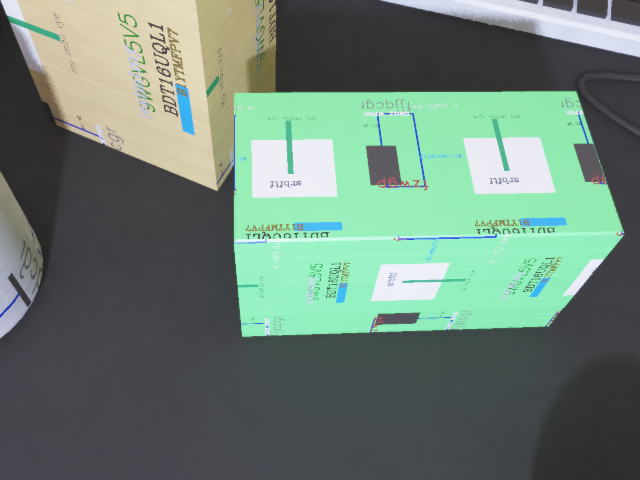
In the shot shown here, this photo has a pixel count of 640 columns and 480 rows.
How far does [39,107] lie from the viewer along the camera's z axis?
0.35m

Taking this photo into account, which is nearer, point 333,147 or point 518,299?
point 333,147

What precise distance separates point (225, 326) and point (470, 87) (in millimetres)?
186

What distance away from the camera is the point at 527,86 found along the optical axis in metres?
0.37

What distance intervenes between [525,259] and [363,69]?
0.17 metres

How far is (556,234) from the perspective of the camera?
9.18 inches

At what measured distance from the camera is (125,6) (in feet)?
0.82

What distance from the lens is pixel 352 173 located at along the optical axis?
241 mm

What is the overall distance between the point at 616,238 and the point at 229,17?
16.1 cm

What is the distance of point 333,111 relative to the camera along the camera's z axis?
25.5 centimetres

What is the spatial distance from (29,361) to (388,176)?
162mm

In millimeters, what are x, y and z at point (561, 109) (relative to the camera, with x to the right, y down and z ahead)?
(91, -49, 262)

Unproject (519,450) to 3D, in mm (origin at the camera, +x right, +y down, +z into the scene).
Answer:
(78, 82, 272)

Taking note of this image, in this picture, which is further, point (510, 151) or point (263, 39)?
point (263, 39)

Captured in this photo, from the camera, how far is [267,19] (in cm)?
30.1

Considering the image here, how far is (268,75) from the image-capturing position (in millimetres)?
331

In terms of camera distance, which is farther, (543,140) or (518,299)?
(518,299)

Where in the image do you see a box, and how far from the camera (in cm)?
(414, 210), 23.4 cm
